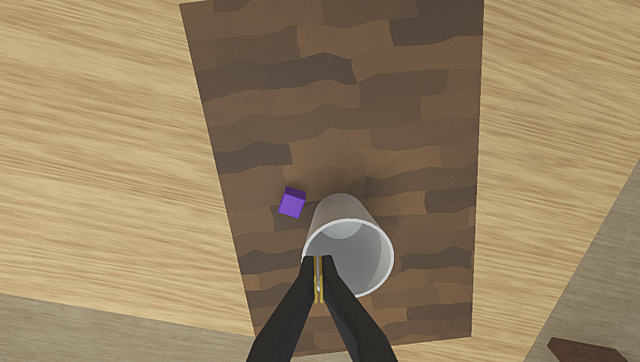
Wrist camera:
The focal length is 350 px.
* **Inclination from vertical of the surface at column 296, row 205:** 90 deg
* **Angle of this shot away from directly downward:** 20 deg
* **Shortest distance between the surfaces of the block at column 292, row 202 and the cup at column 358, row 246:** 0.014 m
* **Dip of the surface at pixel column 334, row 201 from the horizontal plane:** 82 deg
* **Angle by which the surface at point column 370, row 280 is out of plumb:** 8 deg
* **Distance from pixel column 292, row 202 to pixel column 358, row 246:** 0.089 m
